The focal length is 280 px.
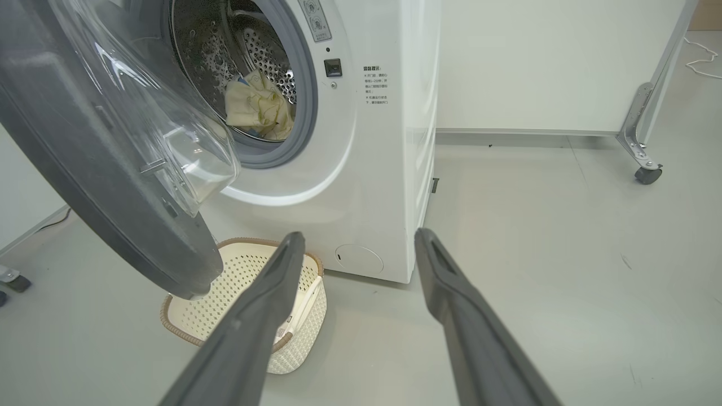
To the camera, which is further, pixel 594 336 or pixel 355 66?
pixel 594 336

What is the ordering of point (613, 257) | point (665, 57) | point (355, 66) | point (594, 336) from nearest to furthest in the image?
point (355, 66) → point (594, 336) → point (613, 257) → point (665, 57)

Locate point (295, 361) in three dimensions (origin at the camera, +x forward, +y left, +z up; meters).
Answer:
(0.497, 0.115, -0.285)

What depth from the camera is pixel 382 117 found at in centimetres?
36.6

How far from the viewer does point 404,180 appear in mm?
423

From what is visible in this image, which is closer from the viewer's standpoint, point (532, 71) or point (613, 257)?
point (613, 257)

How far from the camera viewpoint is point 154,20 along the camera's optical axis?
0.425m

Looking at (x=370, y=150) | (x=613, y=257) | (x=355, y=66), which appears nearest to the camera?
(x=355, y=66)

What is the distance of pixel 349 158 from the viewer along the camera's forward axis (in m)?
0.426

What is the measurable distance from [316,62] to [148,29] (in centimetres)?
28.4

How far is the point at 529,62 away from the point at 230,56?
33.17 inches

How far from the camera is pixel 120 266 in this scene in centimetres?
82.7

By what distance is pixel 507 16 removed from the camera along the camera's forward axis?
769 millimetres

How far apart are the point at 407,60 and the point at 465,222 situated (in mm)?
547

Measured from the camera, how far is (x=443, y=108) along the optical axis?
3.205 feet

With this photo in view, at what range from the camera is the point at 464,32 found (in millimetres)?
820

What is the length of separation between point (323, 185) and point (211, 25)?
0.502 metres

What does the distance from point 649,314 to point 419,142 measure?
1.828ft

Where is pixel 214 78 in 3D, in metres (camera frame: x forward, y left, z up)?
(0.604, 0.315, 0.267)

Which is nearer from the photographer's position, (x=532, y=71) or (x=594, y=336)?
(x=594, y=336)

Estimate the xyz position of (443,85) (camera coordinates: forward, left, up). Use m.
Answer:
(0.931, -0.279, 0.384)

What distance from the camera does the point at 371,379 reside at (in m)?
0.501

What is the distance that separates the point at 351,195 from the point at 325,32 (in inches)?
9.54
